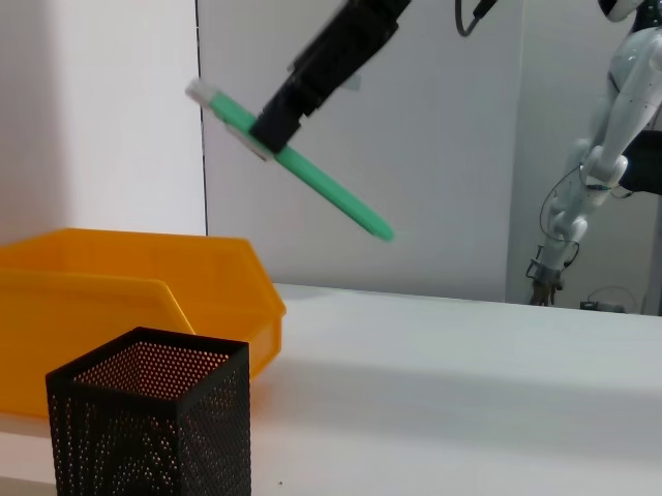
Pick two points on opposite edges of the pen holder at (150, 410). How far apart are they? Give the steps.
True span ≈ 9.8 cm
Edge pixels: (49, 412), (249, 412)
Apparent span = 249 - 49 = 200 px
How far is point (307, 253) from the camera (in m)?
0.849
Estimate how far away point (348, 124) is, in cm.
80.0
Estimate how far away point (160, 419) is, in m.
0.276
